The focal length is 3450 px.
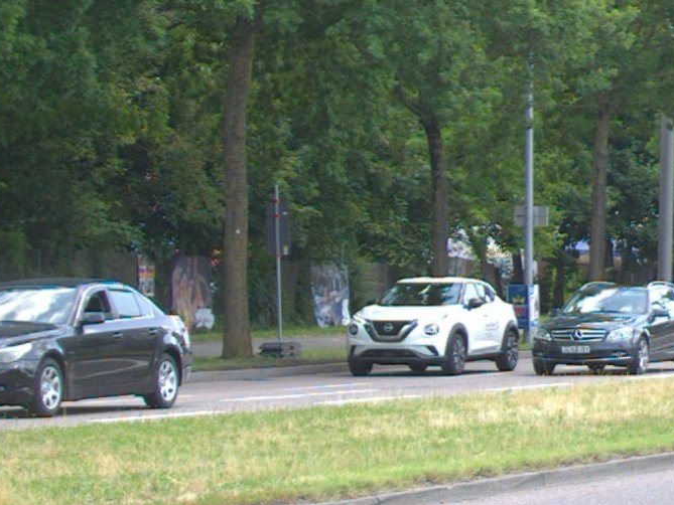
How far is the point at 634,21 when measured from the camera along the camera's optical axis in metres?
64.3

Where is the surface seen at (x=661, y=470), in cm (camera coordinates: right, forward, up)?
(235, 2492, -157)

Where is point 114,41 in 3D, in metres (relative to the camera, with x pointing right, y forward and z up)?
(-3.04, 47.66, 2.87)

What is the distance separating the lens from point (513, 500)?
70.8 ft

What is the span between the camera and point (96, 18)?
47921mm

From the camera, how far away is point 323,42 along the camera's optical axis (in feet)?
190

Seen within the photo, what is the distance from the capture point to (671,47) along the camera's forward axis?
73404 millimetres

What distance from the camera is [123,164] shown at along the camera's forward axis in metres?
63.5

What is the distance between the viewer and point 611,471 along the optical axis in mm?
24185

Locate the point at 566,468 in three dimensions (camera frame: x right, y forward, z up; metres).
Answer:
(1.56, 23.42, -1.46)

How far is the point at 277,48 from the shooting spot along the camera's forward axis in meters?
56.9

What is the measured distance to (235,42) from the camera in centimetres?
6046
